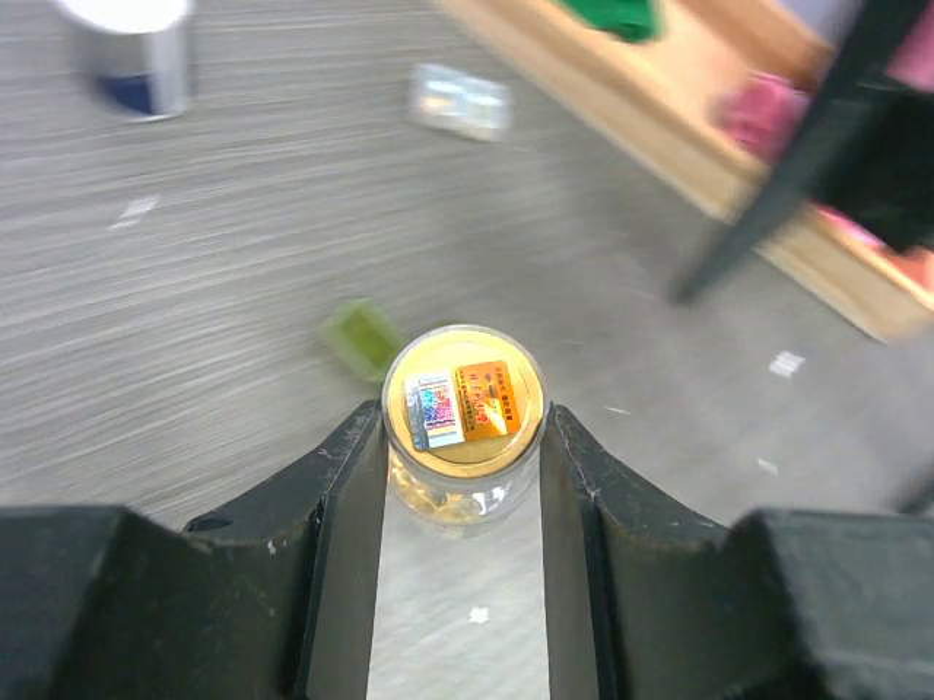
**Question:** Give me the width of the lid near 464,400, please. Tell me briefly.
**Answer:** Width-wise, the lid near 464,400 comes in at 38 millimeters.

**Question:** Say which is more distant from the camera: the wooden tray or the lid near 464,400. Answer in a sentence.
**Answer:** Out of the wooden tray and the lid near 464,400, the one further from the camera is the wooden tray.

